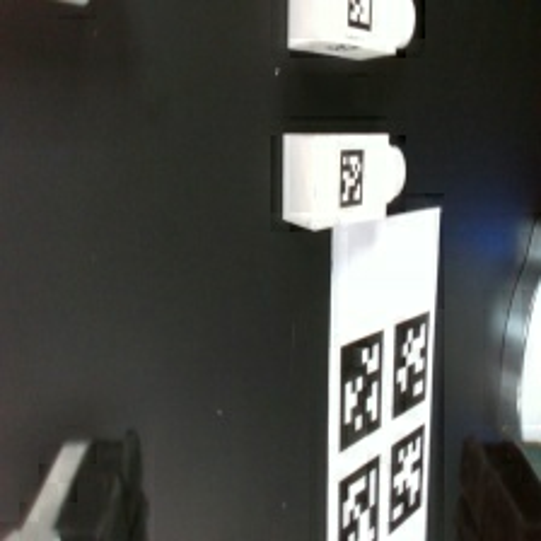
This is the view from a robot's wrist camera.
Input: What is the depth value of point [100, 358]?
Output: Roughly 18.6 centimetres from the viewpoint.
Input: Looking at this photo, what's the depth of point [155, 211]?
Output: About 19.5 centimetres from the camera.
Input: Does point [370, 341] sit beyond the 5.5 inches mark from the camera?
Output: Yep
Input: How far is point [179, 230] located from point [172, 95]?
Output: Around 3.9 centimetres, point to point.
